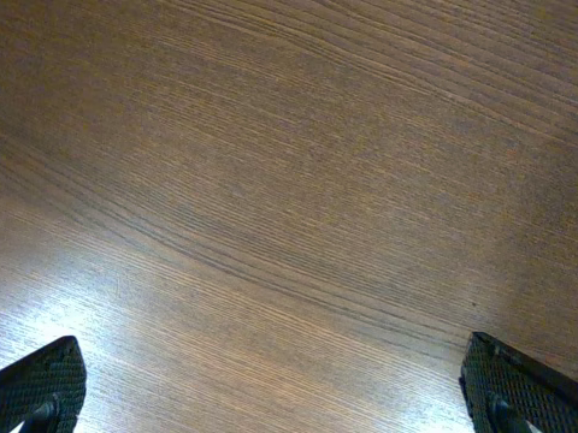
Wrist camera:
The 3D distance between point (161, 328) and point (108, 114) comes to 167 millimetres.
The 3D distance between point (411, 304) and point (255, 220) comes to 126 millimetres.
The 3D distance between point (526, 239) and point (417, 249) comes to 72 millimetres.
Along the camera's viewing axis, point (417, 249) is 273 millimetres out.
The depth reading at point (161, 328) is 305 millimetres.
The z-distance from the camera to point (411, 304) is 281 millimetres.
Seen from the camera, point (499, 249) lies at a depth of 268 millimetres.
